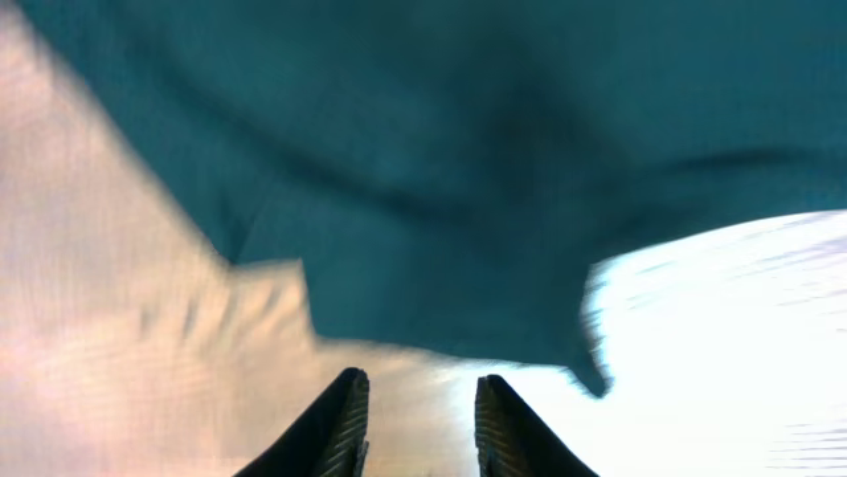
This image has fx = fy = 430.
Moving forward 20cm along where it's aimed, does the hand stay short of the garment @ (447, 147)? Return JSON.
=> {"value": false}
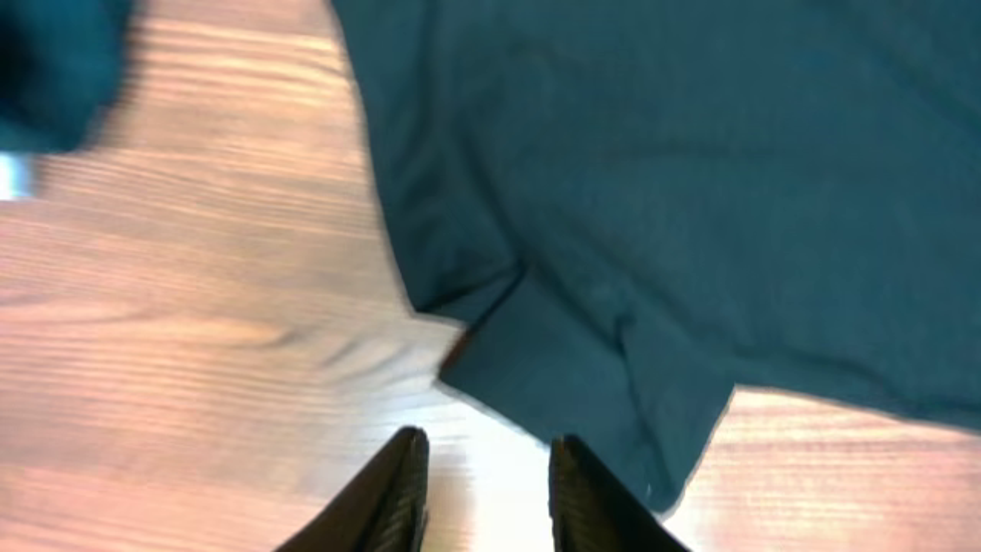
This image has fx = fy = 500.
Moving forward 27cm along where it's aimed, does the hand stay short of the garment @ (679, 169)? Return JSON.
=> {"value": false}
